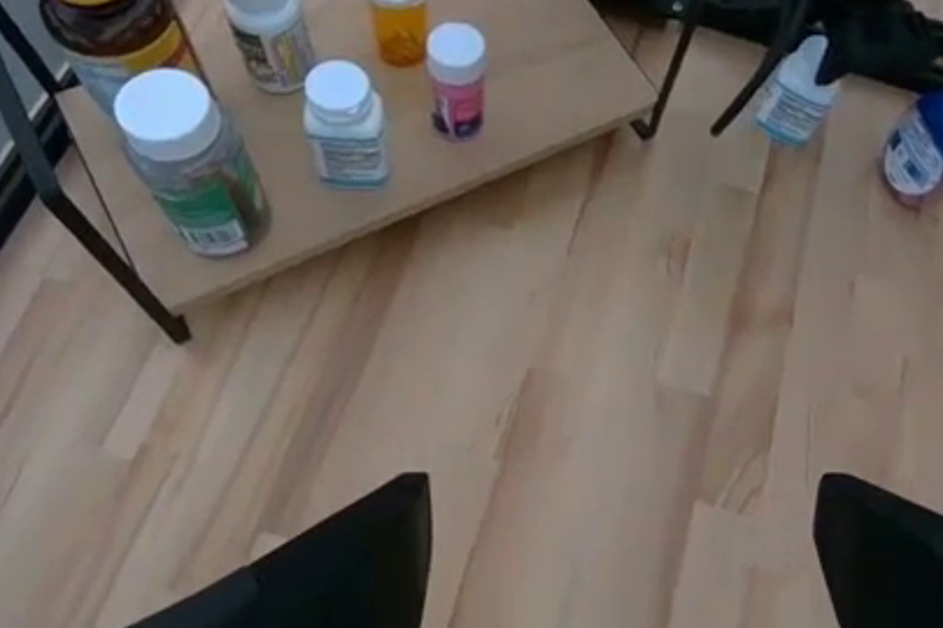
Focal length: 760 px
(1) Seen from the wrist camera, if the arm fetches the white-capped bottle at pixel (341,112) and brings it back to the gripper's starting point, is the trip back a move to the left?
Solution: No
(2) Splitting the image down the middle, would the right piece hold more or less of the cap at pixel (166,110) than the left piece?
Solution: Less
(3) In a Ken Burns effect going from the white-capped bottle at pixel (341,112) to the cap at pixel (166,110), does the view drift left or right?
Solution: Left
